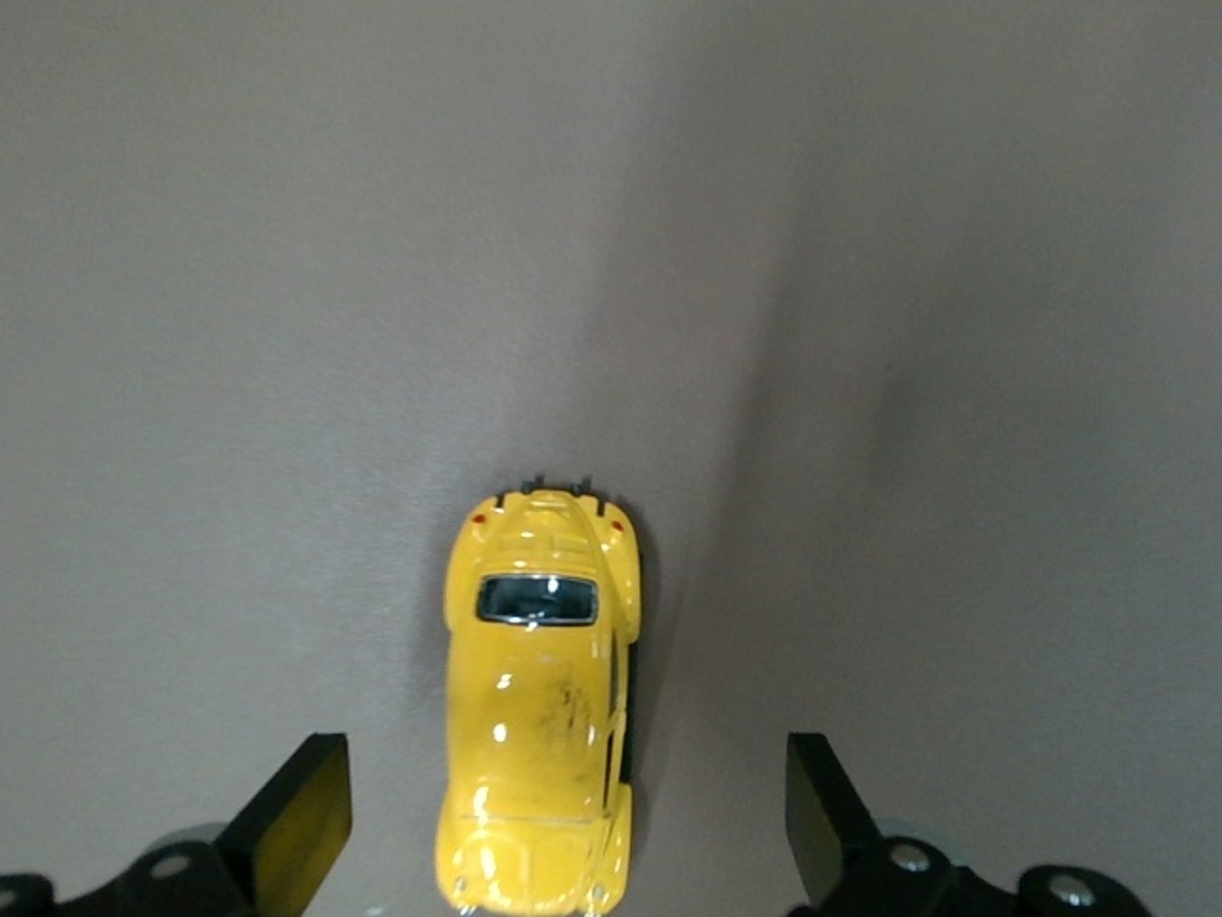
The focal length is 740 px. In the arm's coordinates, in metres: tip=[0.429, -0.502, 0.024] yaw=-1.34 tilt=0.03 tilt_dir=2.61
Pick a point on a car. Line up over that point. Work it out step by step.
Car: at (539, 709)
Where the gripper would land: (570, 746)
Gap right in the picture ~ -0.006 m
Gap up in the picture ~ 0.009 m
Picture right, in the arm's axes = (cos(yaw), sin(yaw)) = (cos(-1.34), sin(-1.34)) = (0.229, -0.973)
Picture up, in the arm's axes = (-sin(yaw), cos(yaw)) = (0.973, 0.229)
Move = gap right * picture right + gap up * picture up = -0.006 * (0.229, -0.973) + 0.009 * (0.973, 0.229) = (0.007, 0.008) m
Target = tip + move = (0.429, -0.502) + (0.007, 0.008) = (0.436, -0.494) m
Length of the move = sqrt(0.007**2 + 0.008**2) = 0.011 m
Already lined up (within 0.02 m)? 0.011 < 0.02, so yes
